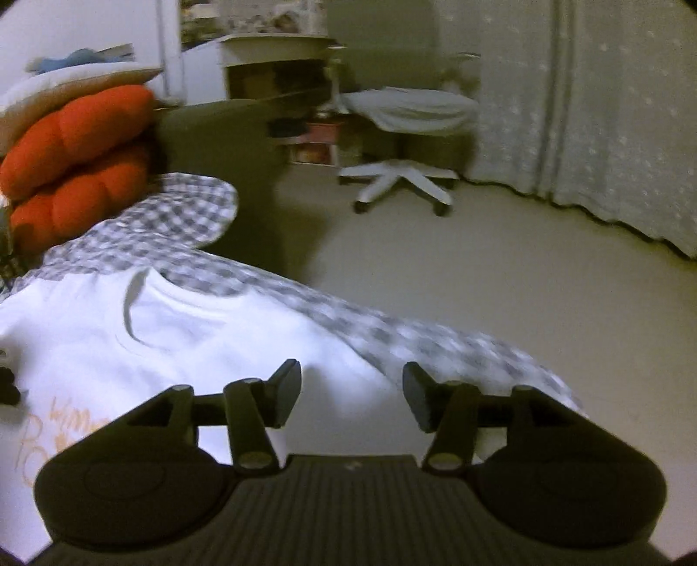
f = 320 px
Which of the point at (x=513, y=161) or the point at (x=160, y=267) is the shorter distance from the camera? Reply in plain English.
The closer one is the point at (x=160, y=267).
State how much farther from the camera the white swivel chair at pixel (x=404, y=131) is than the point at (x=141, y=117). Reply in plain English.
0.547m more distance.
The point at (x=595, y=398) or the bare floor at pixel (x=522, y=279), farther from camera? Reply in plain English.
The bare floor at pixel (x=522, y=279).
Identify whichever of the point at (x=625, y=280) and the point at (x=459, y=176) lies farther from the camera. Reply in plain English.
The point at (x=459, y=176) is the farther one.
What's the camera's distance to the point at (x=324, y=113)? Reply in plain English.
Roughly 1.564m.
